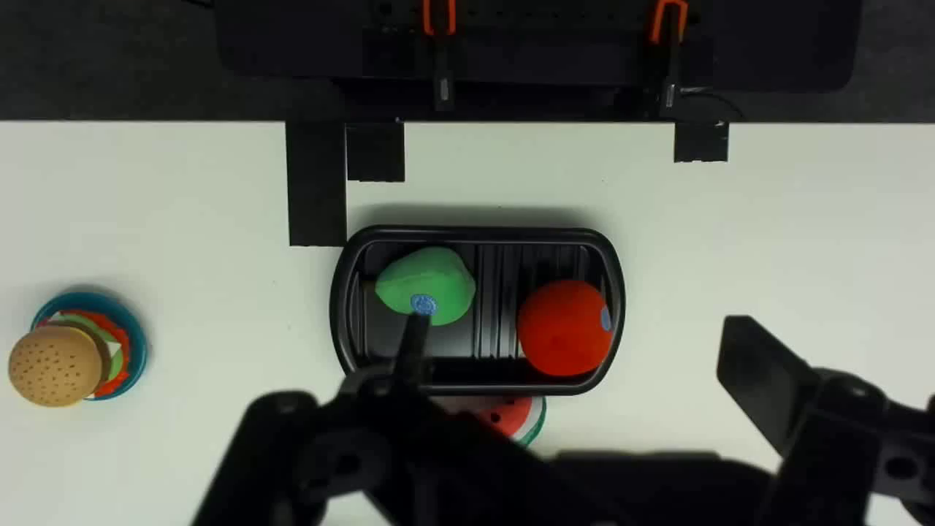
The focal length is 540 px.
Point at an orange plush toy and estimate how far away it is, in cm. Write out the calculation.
Location: (563, 324)
Endpoints: (555, 282), (574, 374)
Apparent size = √((574 - 555)² + (374 - 282)²) = 94 px
Physical size ≈ 7.6 cm
Distance = focal length × physical size / apparent size = 540 × 7.6 / 94 = 43.7 cm
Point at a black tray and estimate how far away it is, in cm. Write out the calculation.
Location: (517, 258)
Endpoints: (476, 394), (478, 228)
Apparent size = √((478 - 476)² + (394 - 228)²) = 166 px
Physical size ≈ 15.1 cm
Distance = focal length × physical size / apparent size = 540 × 15.1 / 166 = 49.1 cm
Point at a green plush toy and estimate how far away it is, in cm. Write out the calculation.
Location: (426, 287)
Endpoints: (387, 267), (473, 298)
Apparent size = √((473 - 387)² + (298 - 267)²) = 91 px
Physical size ≈ 7.7 cm
Distance = focal length × physical size / apparent size = 540 × 7.7 / 91 = 45.7 cm
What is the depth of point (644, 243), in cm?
49.6
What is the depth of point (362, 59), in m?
0.482
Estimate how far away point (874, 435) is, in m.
0.093
